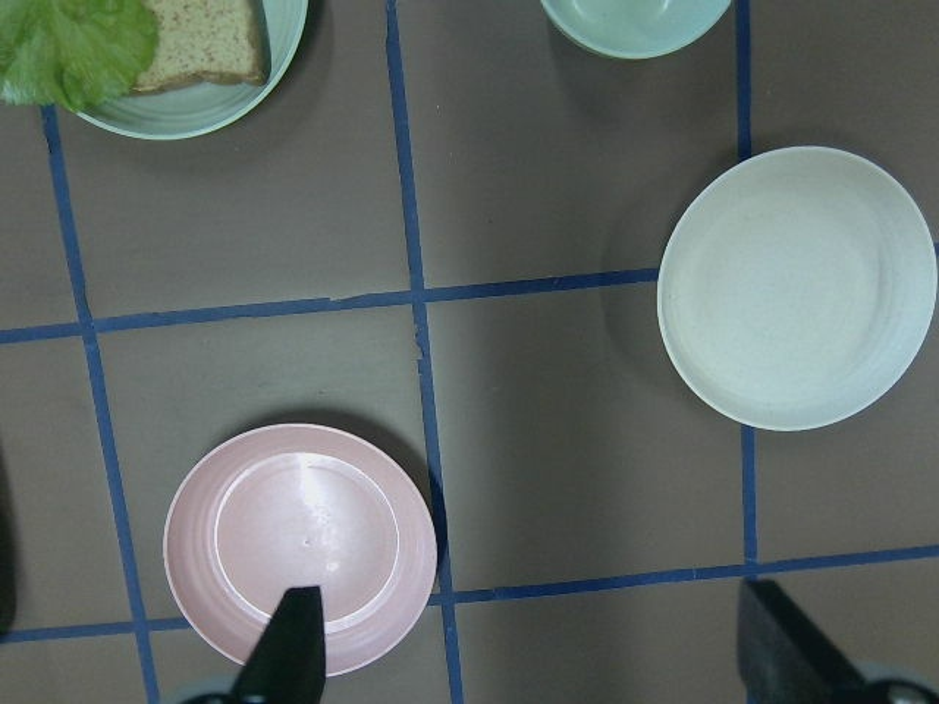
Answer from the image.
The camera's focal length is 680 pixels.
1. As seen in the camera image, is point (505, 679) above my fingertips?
No.
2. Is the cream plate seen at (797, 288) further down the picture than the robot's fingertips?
No.
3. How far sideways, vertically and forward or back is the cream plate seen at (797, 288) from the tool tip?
Head 227 mm to the right, 70 mm up and 349 mm forward.
